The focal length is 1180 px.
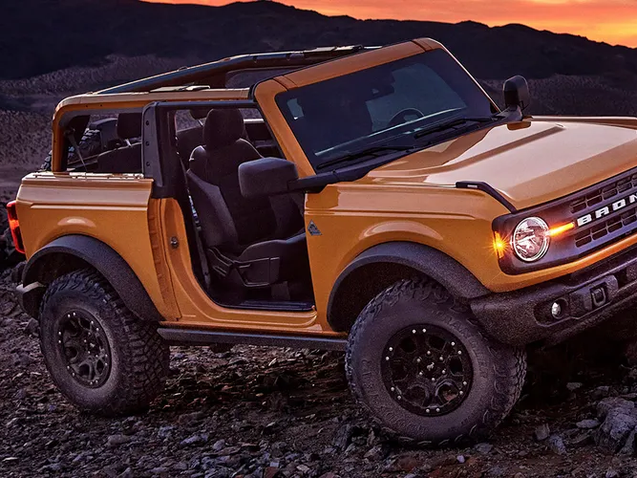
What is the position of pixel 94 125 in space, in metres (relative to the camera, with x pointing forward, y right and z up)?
(8.69, -1.64, 0.83)

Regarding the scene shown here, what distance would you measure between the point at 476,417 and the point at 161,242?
2334mm

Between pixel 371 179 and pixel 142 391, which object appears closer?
pixel 371 179

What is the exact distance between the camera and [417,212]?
5.78 meters

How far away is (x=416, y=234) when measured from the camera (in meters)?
5.80

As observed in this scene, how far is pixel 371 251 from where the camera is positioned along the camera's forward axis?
19.6ft

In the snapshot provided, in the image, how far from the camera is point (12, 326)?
37.7 ft

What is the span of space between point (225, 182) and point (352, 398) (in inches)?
64.3

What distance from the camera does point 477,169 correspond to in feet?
19.5

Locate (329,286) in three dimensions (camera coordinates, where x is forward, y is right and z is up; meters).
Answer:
(6.29, 0.06, -0.25)

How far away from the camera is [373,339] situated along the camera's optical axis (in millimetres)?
6045

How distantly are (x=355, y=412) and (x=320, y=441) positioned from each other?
43 centimetres

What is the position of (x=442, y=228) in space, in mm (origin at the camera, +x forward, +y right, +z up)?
(5695, 601, 49)

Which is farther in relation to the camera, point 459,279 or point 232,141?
point 232,141

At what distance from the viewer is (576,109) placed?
68.9 meters

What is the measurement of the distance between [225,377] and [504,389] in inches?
131

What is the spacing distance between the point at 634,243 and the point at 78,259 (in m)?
3.70

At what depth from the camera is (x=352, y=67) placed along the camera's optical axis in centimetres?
702

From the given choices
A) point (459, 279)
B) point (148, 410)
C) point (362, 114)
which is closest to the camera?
point (459, 279)

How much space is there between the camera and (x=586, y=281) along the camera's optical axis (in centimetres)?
572

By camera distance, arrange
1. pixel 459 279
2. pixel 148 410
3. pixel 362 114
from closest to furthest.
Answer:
pixel 459 279
pixel 362 114
pixel 148 410

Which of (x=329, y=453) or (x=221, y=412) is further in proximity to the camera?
(x=221, y=412)

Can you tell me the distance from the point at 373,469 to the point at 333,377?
201cm
